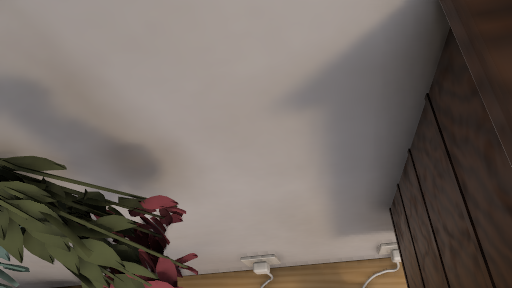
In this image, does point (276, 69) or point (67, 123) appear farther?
point (67, 123)

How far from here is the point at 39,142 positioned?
0.351m

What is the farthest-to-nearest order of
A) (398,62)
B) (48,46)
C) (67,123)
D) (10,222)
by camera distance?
(67,123), (398,62), (48,46), (10,222)

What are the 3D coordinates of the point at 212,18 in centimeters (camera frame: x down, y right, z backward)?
(-8.0, -2.8, -22.8)

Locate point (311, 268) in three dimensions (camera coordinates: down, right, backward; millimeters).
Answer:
(334, 149, -966)

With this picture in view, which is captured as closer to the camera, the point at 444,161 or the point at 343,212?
the point at 444,161

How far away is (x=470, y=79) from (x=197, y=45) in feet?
0.586

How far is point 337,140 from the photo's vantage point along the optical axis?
376mm

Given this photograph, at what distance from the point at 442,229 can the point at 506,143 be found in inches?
7.52

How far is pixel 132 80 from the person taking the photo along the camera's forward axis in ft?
0.909

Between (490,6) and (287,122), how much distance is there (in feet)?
0.613

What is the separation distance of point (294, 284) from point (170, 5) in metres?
0.882

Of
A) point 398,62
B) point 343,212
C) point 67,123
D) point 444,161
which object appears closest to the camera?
point 398,62

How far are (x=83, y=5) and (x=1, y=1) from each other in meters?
0.046

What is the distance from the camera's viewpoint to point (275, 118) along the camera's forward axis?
1.095ft

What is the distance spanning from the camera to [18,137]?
341 mm

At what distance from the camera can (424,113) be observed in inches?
12.97

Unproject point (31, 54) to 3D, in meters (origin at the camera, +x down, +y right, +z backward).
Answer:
(-0.062, -0.155, -0.248)

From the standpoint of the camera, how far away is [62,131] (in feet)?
1.102

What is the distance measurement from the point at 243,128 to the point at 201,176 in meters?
0.121

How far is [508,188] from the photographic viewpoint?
0.653ft

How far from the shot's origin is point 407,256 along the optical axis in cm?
50.4

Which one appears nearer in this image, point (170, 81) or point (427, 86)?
point (170, 81)
